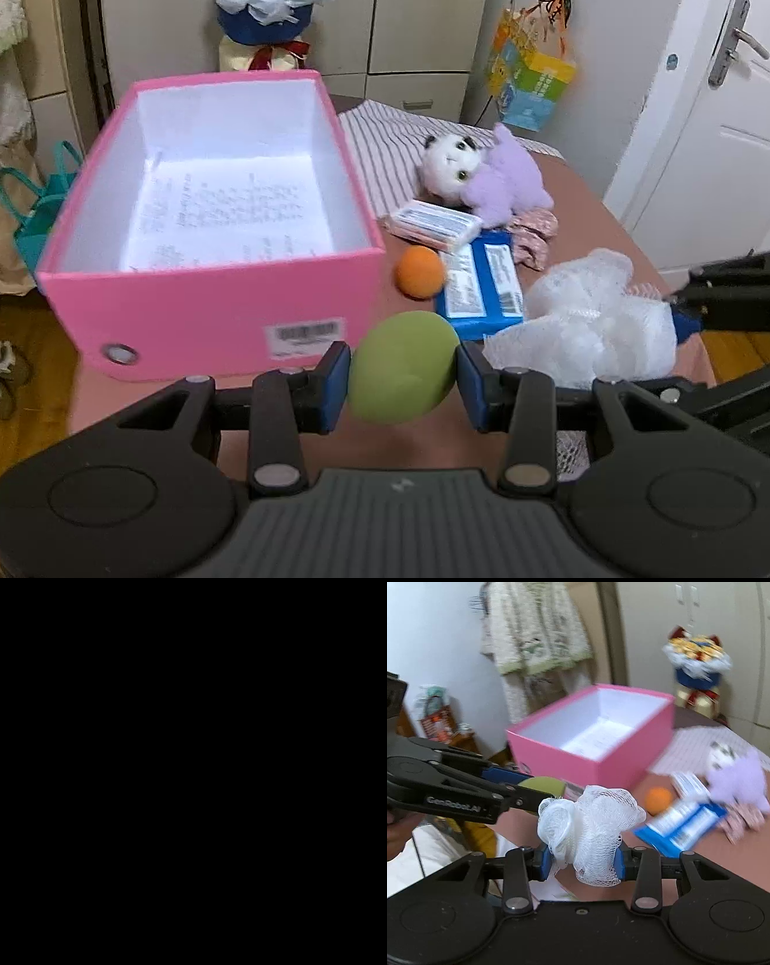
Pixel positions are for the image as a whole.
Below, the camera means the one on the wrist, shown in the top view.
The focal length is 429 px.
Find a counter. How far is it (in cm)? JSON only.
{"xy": [578, 196], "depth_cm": 52.9}
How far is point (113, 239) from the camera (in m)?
0.300
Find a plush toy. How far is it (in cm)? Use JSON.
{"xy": [487, 174], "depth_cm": 39.2}
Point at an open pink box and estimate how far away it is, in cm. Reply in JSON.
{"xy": [212, 294], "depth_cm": 21.1}
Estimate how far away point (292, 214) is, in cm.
40.1
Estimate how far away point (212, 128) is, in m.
0.421
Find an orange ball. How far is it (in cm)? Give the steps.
Position in the image: (421, 272)
Endpoints: (408, 297), (432, 249)
Size in pixels = √((432 - 408)² + (297 - 249)²) = 54 px
True size ≈ 4.3 cm
Depth = focal length · true size / size in pixels = 429 · 4.3 / 54 = 34.2 cm
